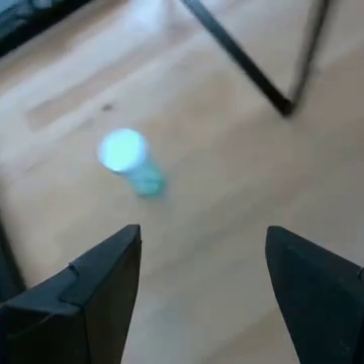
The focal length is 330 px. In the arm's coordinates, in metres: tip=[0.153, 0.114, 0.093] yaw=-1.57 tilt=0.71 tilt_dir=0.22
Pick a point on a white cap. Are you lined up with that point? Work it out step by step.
White cap: pixel (129, 165)
Spot straight below the gripper: (227, 270)
Error right in the image ≈ -0.048 m
Error up in the image ≈ 0.052 m
Image right, in the arm's axes = (cos(yaw), sin(yaw)) = (cos(-1.57), sin(-1.57)) = (0.001, -1.000)
Image up, in the arm's axes = (-sin(yaw), cos(yaw)) = (1.000, 0.001)
Move = error right × image right + error up × image up = -0.048 × (0.001, -1.000) + 0.052 × (1.000, 0.001) = (0.052, 0.048) m
New position = tip + move = (0.153, 0.114) + (0.052, 0.048) = (0.205, 0.162) m
Length of the move = √(0.052² + 0.048²) = 0.071 m
Lined up (within 0.02 m)? 0.071 ≥ 0.02, so no
